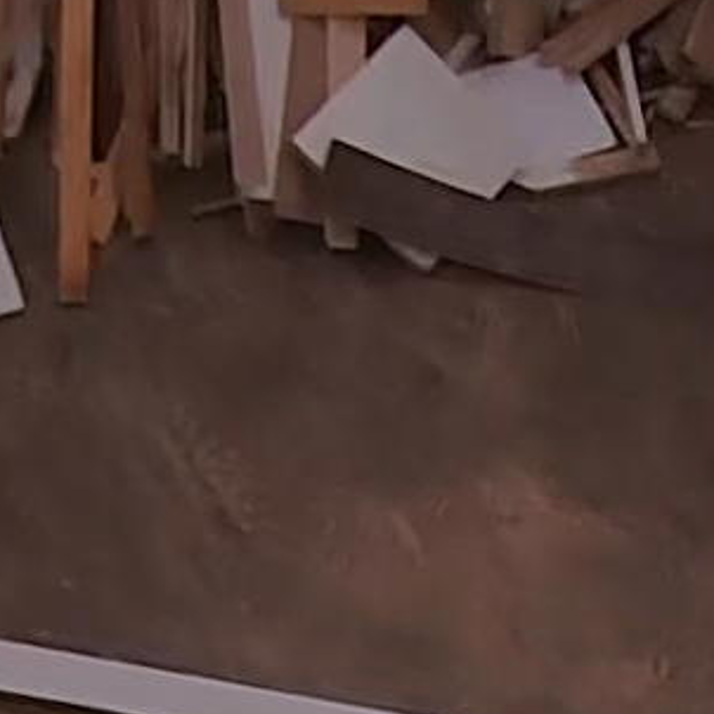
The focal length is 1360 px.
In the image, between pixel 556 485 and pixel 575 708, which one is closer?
pixel 575 708

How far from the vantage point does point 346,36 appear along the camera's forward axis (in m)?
1.43

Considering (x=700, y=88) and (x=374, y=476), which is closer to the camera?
(x=374, y=476)

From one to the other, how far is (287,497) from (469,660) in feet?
0.78

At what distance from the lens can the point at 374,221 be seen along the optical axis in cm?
139.8

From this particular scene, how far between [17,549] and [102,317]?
0.819ft

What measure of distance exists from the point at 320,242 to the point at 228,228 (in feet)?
0.33

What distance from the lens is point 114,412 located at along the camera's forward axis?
1383 millimetres

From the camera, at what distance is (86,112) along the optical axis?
1.43 m

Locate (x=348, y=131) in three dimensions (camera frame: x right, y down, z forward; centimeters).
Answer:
(-0.8, -23.1, 138.1)

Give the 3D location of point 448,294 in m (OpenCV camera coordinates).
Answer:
(0.094, -0.065, 1.397)

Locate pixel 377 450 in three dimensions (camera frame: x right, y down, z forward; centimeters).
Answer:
(2.1, 9.3, 137.4)

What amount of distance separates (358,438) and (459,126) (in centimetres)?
35.2

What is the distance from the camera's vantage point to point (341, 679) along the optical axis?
1.20 metres

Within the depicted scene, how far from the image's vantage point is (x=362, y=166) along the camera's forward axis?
4.567 feet

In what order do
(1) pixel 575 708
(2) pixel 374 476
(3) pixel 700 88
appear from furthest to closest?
(3) pixel 700 88
(2) pixel 374 476
(1) pixel 575 708

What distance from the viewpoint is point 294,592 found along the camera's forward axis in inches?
48.43

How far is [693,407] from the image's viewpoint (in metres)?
1.39

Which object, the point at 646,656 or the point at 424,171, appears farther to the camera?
the point at 424,171

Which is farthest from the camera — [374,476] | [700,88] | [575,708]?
[700,88]

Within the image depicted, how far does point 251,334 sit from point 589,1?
0.55m

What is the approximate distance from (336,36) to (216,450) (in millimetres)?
451

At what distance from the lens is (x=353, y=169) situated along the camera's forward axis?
138.7 cm
